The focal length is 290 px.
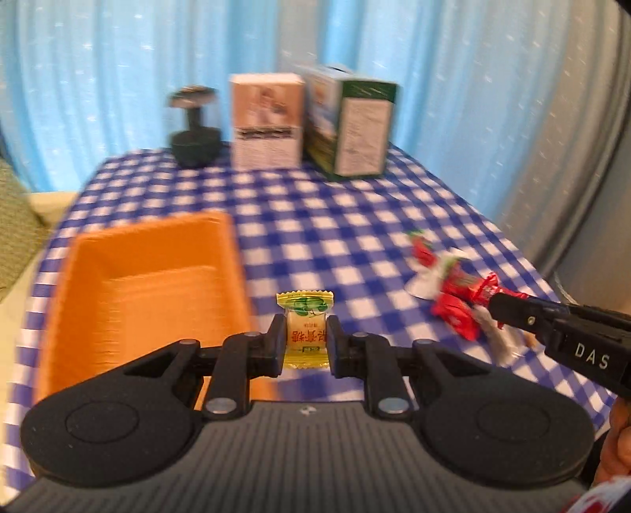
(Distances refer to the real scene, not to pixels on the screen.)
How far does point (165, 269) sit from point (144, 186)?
264 mm

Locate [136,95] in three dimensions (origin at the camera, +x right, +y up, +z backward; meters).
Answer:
(-0.538, 0.485, -0.721)

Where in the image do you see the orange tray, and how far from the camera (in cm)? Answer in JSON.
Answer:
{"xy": [233, 257], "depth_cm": 30.4}

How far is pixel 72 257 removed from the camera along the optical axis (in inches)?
10.66

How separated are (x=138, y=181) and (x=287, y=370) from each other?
0.490m

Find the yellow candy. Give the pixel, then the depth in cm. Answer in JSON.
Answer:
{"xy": [306, 330], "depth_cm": 14.1}

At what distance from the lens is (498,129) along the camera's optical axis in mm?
768

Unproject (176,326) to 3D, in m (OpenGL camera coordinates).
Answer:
(-0.147, -0.086, -0.300)

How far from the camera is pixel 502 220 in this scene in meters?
1.114

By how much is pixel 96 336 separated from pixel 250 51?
2.671ft

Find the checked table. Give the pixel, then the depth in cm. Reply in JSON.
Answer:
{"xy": [355, 237], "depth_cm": 44.2}

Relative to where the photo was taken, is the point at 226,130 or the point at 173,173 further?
the point at 226,130

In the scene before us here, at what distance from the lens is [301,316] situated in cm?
14.4

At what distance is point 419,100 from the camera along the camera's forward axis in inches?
30.96

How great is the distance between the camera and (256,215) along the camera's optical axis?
1.515ft

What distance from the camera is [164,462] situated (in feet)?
0.128

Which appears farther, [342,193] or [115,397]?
[342,193]

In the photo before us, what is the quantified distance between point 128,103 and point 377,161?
0.795 metres

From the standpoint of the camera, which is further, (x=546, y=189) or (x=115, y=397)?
(x=546, y=189)

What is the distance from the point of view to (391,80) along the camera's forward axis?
2.287 feet
